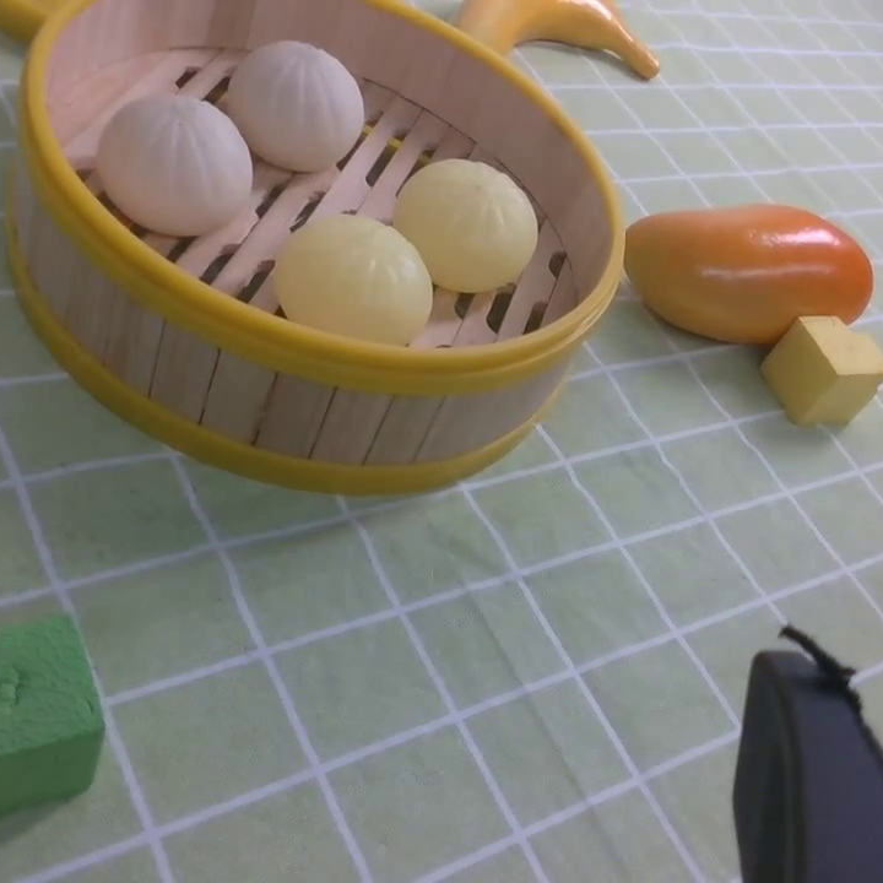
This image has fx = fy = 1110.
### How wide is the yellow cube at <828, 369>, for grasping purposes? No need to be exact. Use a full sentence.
The real-world width of the yellow cube at <828, 369> is close to 2 inches.

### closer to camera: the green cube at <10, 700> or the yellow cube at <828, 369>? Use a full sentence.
Comparing the green cube at <10, 700> with the yellow cube at <828, 369>, the nearer to the camera is the green cube.

